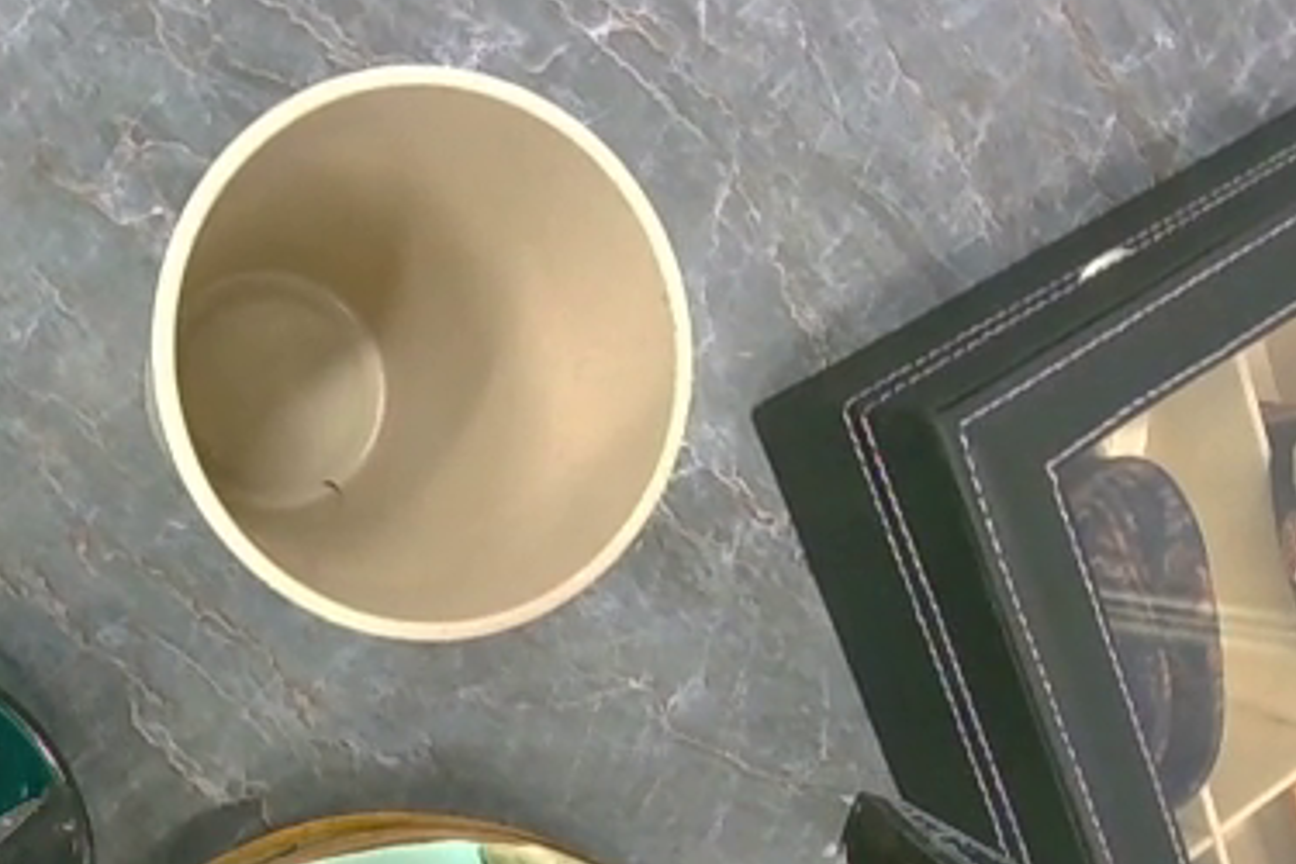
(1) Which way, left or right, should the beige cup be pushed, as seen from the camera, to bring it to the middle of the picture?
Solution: Right
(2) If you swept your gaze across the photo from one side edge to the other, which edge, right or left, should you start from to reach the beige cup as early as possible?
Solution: Left
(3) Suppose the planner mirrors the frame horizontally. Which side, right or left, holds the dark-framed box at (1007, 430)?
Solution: Left
